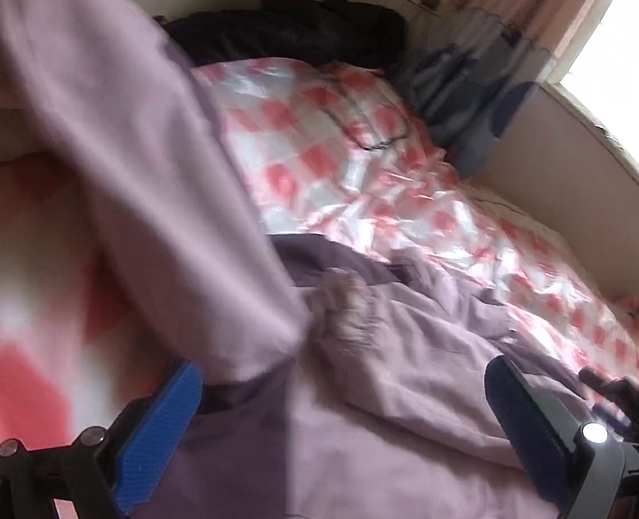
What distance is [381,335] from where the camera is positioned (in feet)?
1.047

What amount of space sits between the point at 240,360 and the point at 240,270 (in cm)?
5.9

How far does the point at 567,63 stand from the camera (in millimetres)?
823

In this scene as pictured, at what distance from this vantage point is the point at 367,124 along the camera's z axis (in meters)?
0.653

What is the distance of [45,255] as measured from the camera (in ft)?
0.481

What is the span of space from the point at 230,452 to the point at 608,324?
976 mm

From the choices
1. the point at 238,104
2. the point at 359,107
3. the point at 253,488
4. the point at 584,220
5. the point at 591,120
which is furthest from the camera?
the point at 584,220

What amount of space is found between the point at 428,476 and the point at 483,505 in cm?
7.1

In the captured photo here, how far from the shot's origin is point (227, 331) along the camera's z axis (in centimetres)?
20.2

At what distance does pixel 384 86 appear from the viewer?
728 millimetres

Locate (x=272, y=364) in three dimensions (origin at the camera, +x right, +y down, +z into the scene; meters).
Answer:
(-0.035, 0.076, 0.244)

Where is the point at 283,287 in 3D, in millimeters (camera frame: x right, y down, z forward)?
(-28, 21, 265)

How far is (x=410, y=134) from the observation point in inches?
29.03

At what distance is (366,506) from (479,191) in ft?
2.898

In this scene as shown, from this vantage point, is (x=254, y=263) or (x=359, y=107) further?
(x=359, y=107)

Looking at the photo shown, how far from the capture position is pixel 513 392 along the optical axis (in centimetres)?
8.3

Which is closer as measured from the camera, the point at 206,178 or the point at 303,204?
the point at 206,178
